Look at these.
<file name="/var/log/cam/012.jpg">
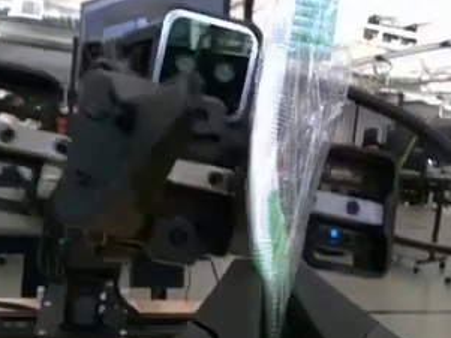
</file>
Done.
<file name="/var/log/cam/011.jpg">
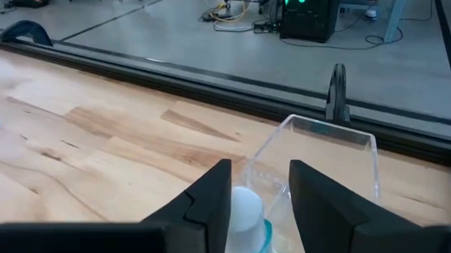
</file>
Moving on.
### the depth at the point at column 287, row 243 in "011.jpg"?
187 mm

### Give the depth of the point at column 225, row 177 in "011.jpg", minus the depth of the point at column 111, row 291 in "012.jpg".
-603 mm

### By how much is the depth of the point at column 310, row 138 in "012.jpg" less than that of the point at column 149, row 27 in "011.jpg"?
3103 mm

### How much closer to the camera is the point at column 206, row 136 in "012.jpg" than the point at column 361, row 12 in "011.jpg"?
2746 mm

